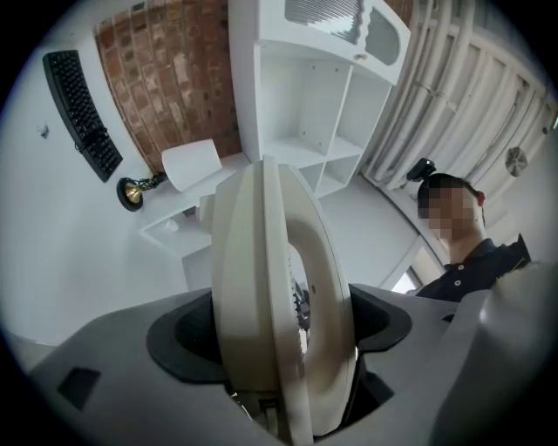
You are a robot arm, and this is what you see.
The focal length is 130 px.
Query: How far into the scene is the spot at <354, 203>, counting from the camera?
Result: The depth is 127.9 centimeters.
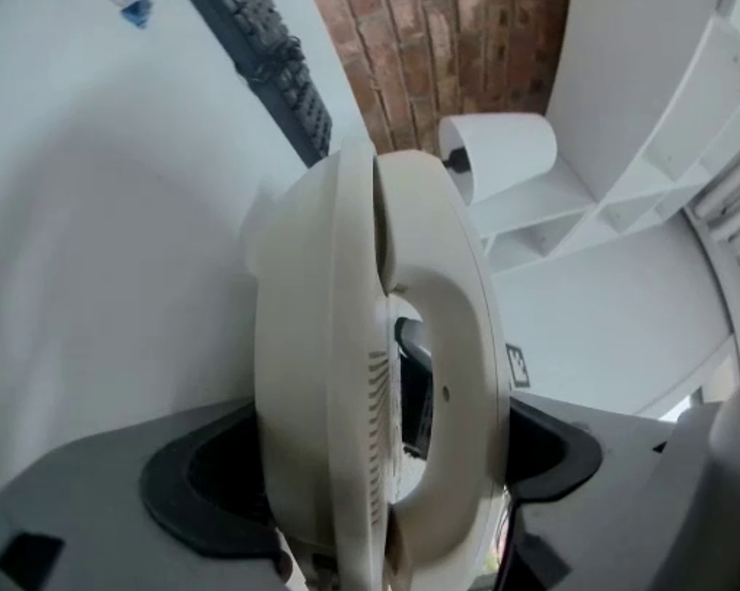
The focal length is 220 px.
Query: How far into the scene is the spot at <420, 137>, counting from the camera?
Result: The depth is 46.1 centimeters.
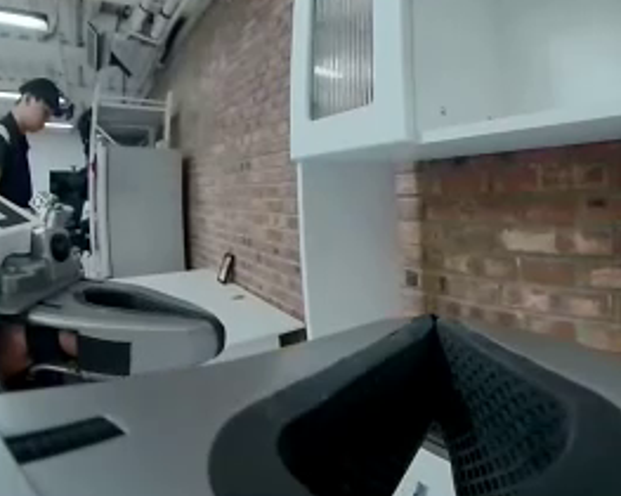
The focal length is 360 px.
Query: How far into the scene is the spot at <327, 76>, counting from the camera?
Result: The depth is 55.2 centimeters.
